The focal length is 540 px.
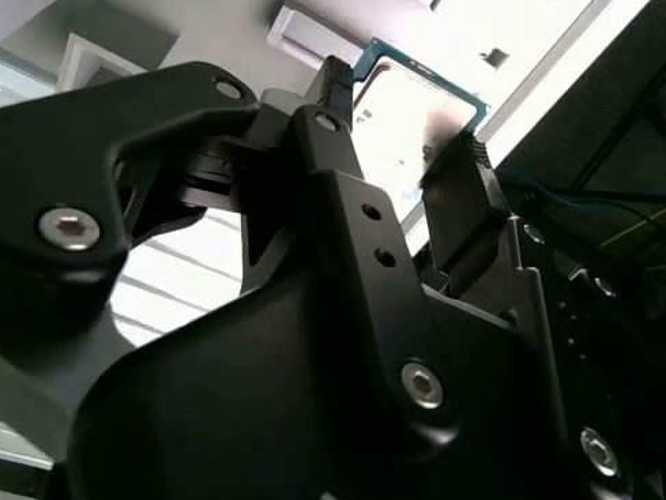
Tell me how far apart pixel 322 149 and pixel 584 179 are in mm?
1271

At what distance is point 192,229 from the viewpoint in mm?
327

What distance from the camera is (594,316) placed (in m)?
0.116

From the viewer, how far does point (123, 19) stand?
236 millimetres

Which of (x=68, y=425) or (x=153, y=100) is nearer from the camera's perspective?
(x=68, y=425)

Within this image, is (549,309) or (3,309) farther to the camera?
(549,309)

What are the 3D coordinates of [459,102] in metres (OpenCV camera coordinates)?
(0.035, -0.041, 0.147)

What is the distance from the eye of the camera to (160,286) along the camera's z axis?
14.16 inches

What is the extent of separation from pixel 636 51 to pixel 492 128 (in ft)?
3.269

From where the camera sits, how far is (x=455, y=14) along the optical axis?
0.229 meters

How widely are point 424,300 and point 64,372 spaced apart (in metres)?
0.049

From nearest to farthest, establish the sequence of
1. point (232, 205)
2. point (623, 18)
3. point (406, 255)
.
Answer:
point (406, 255)
point (232, 205)
point (623, 18)

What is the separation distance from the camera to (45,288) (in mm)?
63

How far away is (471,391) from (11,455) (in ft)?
1.865

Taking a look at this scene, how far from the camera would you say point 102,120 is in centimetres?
8.4

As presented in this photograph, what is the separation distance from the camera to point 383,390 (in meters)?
0.065

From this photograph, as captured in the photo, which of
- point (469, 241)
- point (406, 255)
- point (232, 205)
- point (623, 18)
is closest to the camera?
point (406, 255)

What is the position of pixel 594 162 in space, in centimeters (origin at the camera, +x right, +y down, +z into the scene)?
(59.8, -19.9, 119.8)

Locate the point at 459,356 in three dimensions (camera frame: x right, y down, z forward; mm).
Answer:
(20, 17, 86)

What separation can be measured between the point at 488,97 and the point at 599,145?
3.530 feet

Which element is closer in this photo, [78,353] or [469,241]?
[78,353]

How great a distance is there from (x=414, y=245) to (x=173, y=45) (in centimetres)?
17.6

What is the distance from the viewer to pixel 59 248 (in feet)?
0.209
